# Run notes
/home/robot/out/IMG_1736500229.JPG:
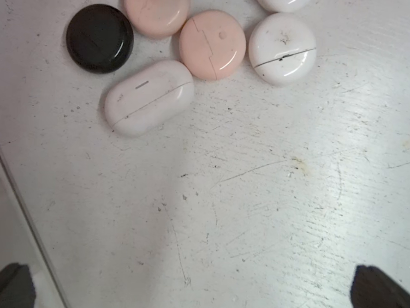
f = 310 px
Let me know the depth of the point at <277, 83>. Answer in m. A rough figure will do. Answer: 0.22
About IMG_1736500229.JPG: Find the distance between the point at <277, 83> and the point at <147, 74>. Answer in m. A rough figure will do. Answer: 0.09
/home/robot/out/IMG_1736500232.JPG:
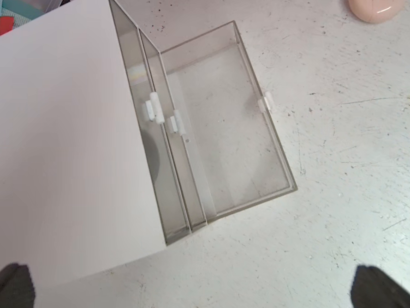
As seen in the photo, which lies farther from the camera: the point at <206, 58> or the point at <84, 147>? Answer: point at <206, 58>
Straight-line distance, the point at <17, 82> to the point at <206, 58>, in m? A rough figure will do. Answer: 0.18
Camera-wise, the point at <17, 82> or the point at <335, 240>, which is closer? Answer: point at <17, 82>
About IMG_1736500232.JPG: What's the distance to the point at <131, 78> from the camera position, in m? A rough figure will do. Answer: 0.19
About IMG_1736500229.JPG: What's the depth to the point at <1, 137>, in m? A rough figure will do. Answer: 0.24
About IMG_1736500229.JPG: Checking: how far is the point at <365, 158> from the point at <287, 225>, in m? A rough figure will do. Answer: 0.08
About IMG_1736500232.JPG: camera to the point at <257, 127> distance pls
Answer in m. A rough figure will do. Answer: 0.30
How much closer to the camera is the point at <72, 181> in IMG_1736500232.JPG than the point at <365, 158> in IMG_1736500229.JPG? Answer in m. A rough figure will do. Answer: 0.05
